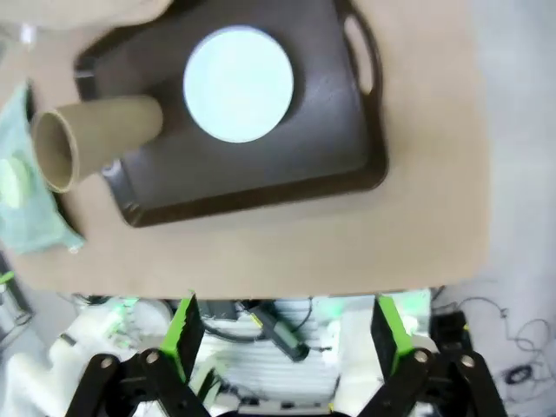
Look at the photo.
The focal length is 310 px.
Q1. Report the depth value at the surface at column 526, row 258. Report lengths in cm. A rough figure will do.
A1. 121 centimetres

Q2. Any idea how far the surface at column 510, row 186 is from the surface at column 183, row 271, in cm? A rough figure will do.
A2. 133 centimetres

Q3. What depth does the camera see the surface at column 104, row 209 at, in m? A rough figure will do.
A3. 0.50 metres

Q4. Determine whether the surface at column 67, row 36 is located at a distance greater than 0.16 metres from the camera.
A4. Yes

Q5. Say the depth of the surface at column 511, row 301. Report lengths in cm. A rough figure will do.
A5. 133 centimetres

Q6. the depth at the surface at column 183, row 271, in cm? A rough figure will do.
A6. 50 centimetres

